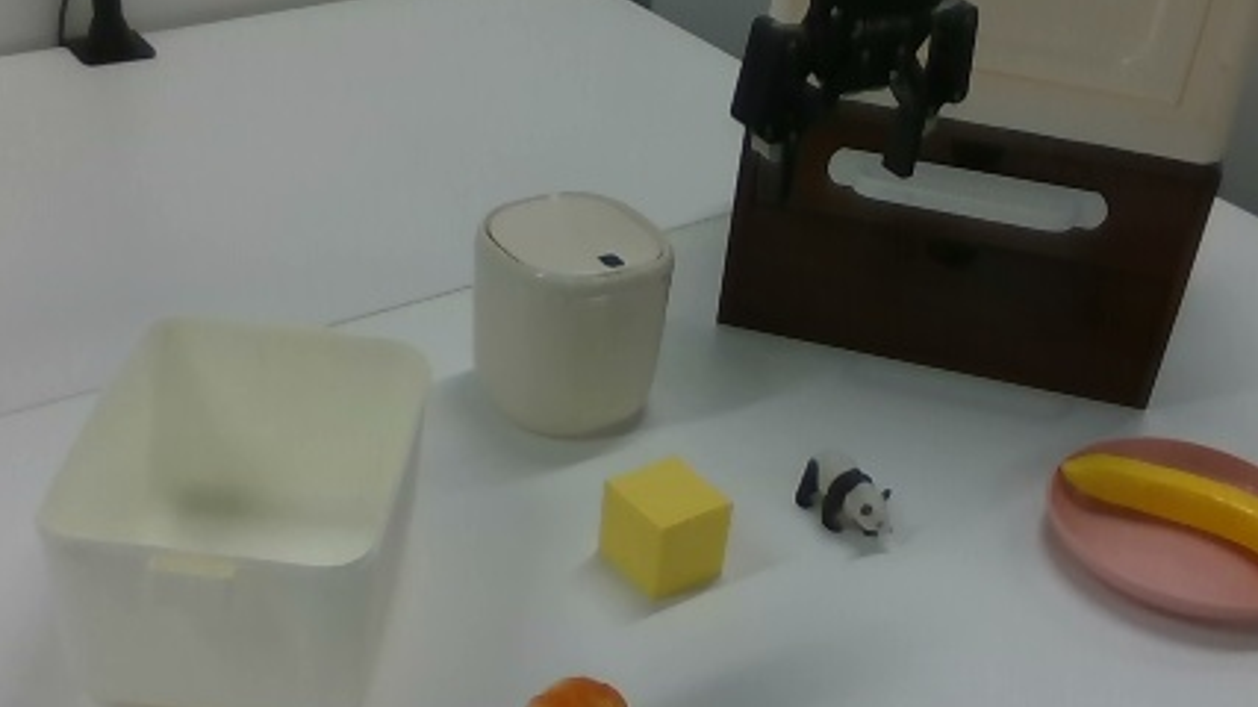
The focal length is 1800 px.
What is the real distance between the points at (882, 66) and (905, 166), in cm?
7.9
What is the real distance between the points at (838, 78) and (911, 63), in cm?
5.1
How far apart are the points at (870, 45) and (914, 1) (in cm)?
3.7
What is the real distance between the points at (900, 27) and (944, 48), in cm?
5.1
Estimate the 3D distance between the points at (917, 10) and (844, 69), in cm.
5.1
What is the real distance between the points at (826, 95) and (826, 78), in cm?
1.3
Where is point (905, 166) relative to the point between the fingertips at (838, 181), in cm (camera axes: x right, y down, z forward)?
4.1, -1.0, 1.2
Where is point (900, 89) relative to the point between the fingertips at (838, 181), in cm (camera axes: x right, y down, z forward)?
3.5, -5.2, -0.3
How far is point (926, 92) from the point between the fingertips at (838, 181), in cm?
7.0
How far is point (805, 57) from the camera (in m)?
0.996
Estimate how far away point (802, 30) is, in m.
0.962
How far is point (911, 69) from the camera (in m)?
1.001
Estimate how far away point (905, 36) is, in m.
0.993
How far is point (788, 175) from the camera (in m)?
1.004
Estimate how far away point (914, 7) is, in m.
0.949
